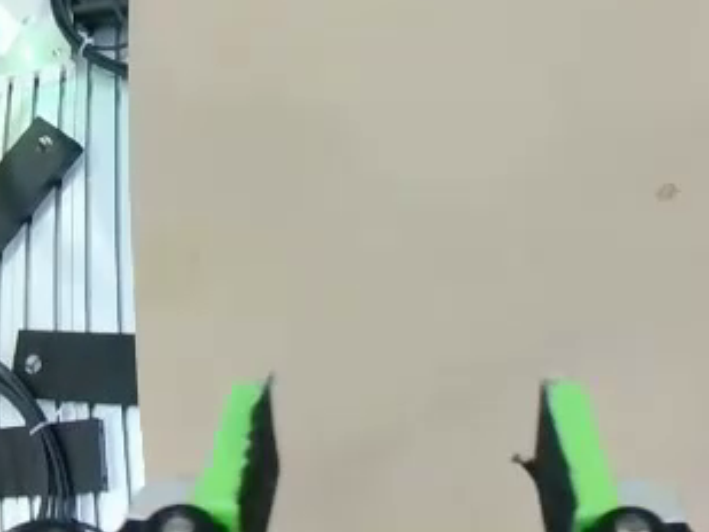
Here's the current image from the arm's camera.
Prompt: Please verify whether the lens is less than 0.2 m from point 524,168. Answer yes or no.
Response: No.

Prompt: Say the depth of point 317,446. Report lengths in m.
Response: 0.477

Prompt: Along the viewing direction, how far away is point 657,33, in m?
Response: 0.542

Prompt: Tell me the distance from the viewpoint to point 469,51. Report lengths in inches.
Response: 21.8

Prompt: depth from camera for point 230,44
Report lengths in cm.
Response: 57.8

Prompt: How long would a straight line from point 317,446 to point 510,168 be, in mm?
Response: 214

